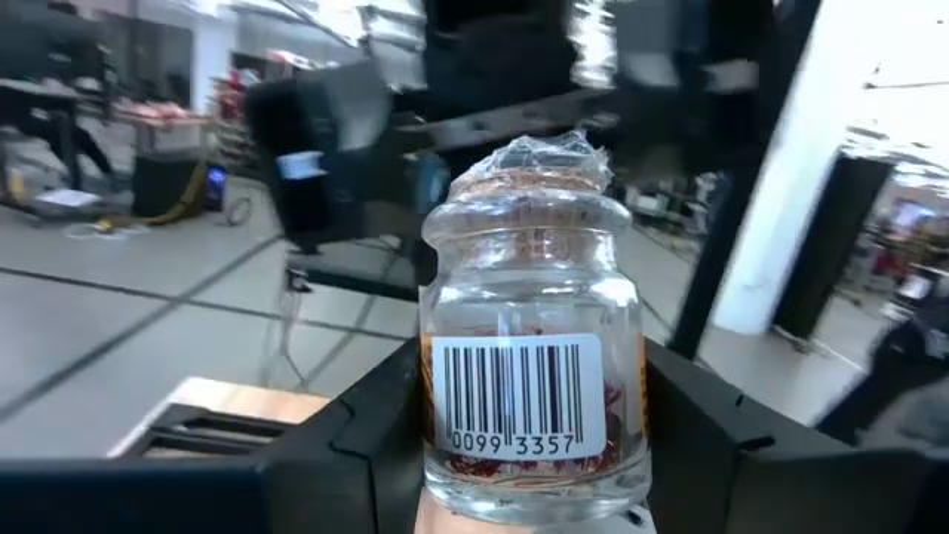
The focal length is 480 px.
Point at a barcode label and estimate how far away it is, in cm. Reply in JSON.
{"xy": [519, 384], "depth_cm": 7.3}
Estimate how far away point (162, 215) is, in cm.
453.6
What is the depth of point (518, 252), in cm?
8.0
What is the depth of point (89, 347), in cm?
237.2
